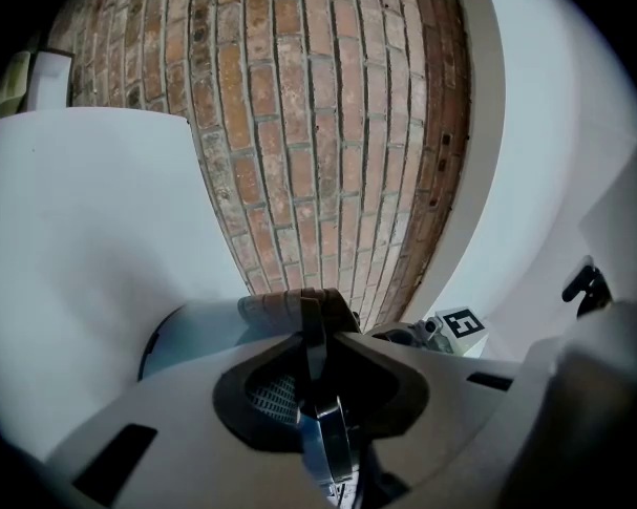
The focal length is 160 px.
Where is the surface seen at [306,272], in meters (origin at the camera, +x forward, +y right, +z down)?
(0.493, -0.036, 0.056)

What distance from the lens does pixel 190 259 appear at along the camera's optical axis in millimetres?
228

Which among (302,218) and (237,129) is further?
(302,218)

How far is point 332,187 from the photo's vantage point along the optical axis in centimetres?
35.4

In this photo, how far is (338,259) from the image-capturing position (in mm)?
488

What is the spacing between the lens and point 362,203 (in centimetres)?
39.2

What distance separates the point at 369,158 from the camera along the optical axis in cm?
32.9

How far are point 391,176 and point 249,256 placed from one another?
0.432 meters

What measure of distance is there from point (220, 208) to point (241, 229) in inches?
2.80

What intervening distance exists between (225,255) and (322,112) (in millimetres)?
391

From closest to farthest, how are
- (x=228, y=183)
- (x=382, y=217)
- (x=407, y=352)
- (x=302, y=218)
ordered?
1. (x=407, y=352)
2. (x=228, y=183)
3. (x=302, y=218)
4. (x=382, y=217)

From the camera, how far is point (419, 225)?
1.542 feet

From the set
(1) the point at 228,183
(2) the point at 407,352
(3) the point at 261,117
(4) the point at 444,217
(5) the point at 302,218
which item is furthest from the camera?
(4) the point at 444,217

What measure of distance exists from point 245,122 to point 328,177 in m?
0.211

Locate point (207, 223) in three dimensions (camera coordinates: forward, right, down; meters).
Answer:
(0.295, -0.236, -0.067)

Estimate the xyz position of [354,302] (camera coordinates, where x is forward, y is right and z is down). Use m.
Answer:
(0.647, 0.150, 0.203)

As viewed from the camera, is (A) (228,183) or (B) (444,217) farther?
(B) (444,217)

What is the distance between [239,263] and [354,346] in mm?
422

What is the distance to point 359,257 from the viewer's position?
0.501 meters

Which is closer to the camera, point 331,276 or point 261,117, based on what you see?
point 261,117

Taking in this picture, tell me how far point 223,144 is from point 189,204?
0.138 m

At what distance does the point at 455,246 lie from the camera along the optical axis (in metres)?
0.420

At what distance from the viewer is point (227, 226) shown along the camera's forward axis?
13.98 inches
